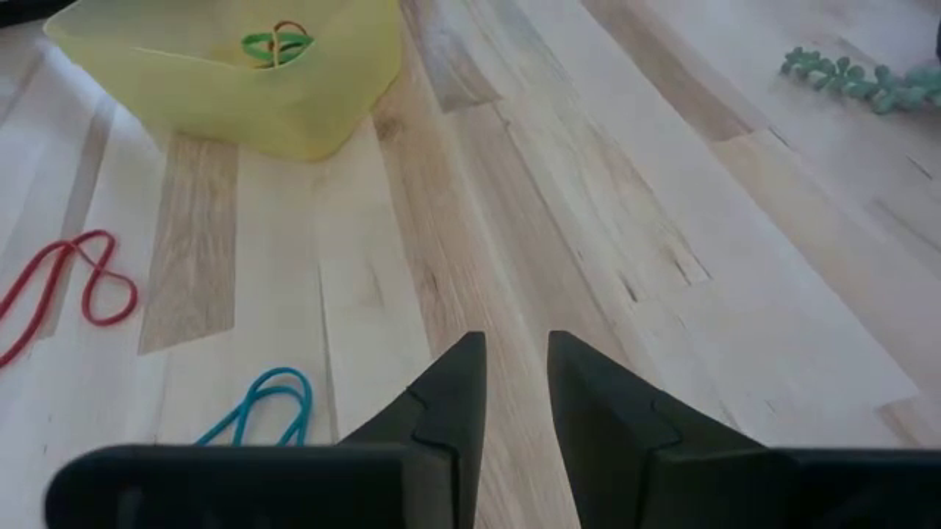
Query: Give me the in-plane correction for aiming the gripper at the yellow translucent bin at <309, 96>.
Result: Jog 10.6 cm to the left and 5.2 cm up.
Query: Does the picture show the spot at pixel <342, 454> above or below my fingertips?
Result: The spot at pixel <342, 454> appears below the fingertips in the picture.
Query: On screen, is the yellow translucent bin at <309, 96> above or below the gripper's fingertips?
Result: The yellow translucent bin at <309, 96> appears above the gripper's fingertips in the shot.
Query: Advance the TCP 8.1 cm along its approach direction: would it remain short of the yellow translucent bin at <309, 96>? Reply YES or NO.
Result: YES
